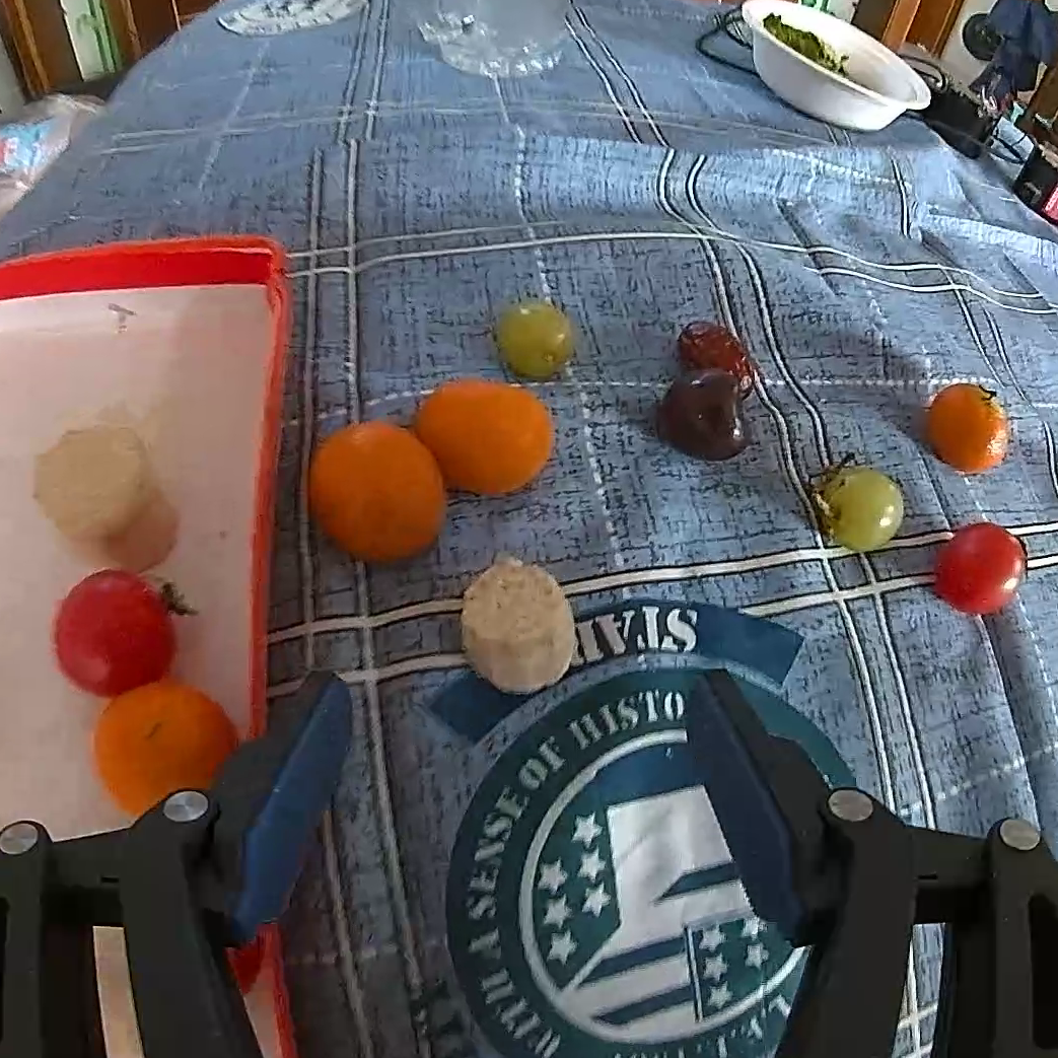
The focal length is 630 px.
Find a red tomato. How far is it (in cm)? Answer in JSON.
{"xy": [980, 569], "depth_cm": 16.0}
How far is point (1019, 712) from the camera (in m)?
0.158
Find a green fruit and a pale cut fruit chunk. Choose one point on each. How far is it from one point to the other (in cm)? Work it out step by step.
Green fruit: pixel (535, 331), depth ≈ 19.1 cm
Pale cut fruit chunk: pixel (517, 624), depth ≈ 14.2 cm
Difference in the image plane ≈ 8.3 cm
Depth difference = 19.1 - 14.2 = 4.9 cm
Straight-line distance = √(difference in the image plane² + depth difference²) = √(8.3² + 4.9²) = 9.6 cm
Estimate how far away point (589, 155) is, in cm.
24.3
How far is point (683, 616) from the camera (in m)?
0.169
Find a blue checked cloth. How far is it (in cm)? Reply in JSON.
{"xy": [535, 968], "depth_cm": 11.9}
